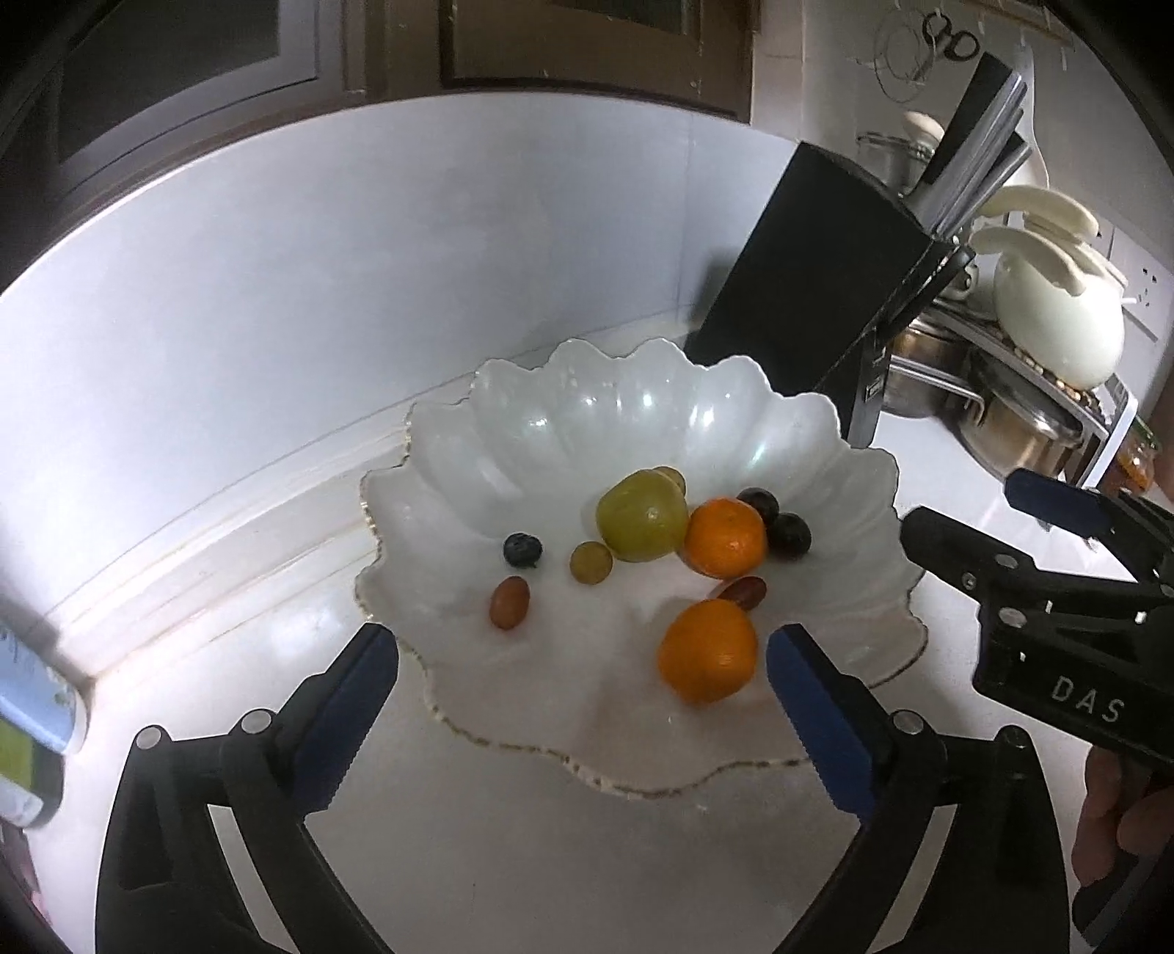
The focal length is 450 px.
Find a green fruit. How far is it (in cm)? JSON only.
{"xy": [642, 518], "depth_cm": 22.2}
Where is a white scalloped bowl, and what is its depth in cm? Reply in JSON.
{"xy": [527, 455], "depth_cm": 28.6}
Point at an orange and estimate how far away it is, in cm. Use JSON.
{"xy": [706, 657], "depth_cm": 17.2}
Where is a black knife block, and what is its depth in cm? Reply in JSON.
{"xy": [833, 269], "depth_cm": 22.8}
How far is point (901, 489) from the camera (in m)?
0.30
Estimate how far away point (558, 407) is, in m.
0.30
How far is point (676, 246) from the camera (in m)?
0.33
